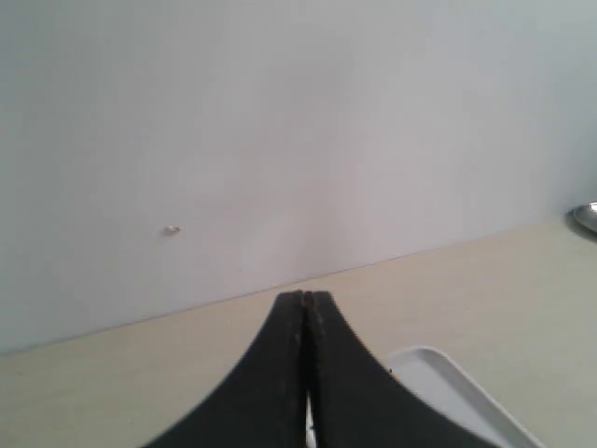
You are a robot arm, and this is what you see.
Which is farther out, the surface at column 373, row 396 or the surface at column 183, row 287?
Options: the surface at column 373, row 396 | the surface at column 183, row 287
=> the surface at column 183, row 287
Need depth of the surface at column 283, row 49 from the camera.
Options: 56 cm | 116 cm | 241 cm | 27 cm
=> 56 cm
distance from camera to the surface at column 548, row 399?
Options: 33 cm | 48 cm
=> 48 cm
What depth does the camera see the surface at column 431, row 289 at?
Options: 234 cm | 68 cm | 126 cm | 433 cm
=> 68 cm
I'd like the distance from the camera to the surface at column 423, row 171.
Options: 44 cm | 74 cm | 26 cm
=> 74 cm
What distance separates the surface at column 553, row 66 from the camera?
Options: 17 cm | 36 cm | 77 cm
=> 77 cm
